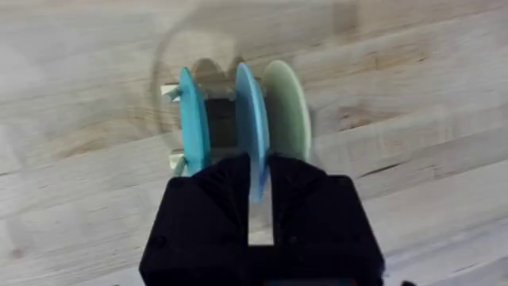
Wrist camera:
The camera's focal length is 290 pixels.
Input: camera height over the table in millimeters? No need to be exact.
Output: It's 303 mm up.
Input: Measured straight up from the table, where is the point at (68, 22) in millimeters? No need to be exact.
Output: It's 0 mm up.
